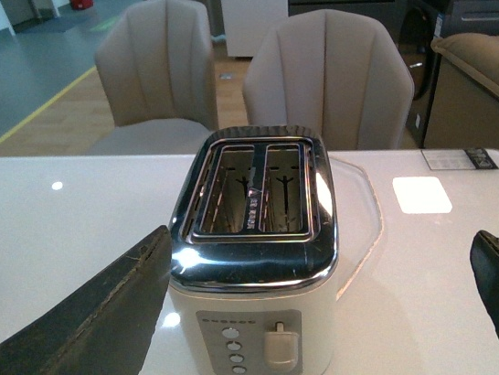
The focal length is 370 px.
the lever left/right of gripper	left
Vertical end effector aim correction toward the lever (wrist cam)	down
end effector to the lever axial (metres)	0.102
